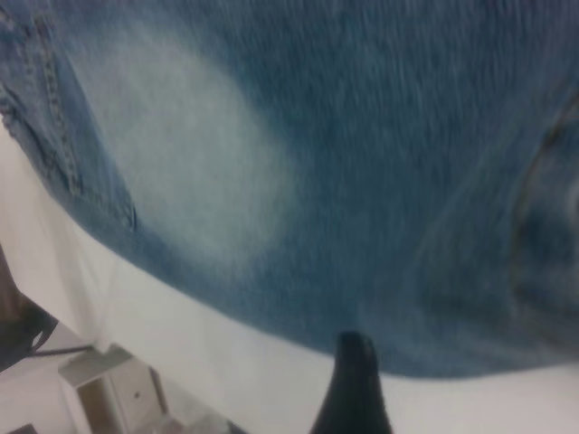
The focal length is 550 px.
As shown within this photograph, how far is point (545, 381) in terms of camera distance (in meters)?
0.170

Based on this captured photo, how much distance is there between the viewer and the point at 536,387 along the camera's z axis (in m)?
0.173

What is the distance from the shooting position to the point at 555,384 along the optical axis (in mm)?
168

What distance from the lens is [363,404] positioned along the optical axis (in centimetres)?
9.4
